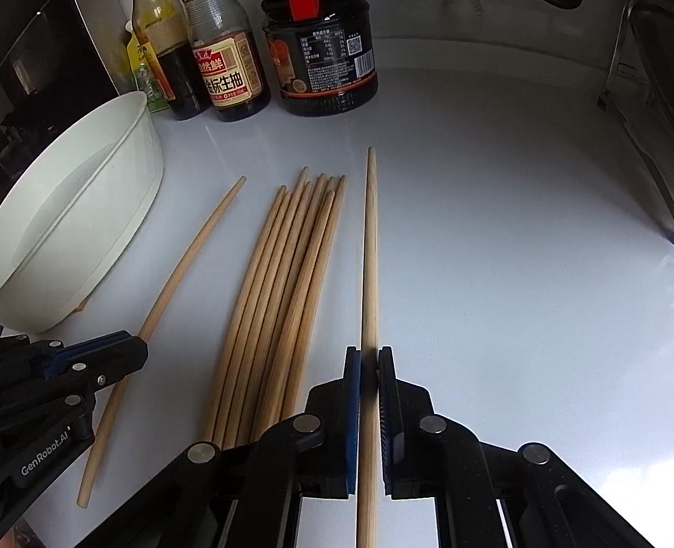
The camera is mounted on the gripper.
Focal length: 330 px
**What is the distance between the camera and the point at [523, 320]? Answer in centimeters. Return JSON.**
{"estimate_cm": 15.7}

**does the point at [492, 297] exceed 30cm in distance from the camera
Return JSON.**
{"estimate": false}

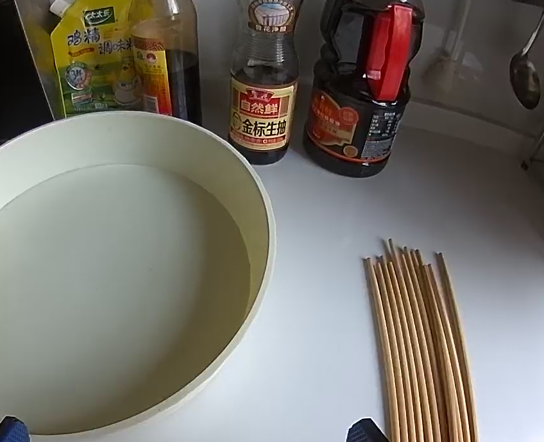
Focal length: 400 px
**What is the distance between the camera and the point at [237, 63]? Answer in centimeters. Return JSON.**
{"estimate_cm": 34.8}

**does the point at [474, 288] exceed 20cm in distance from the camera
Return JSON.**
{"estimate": true}

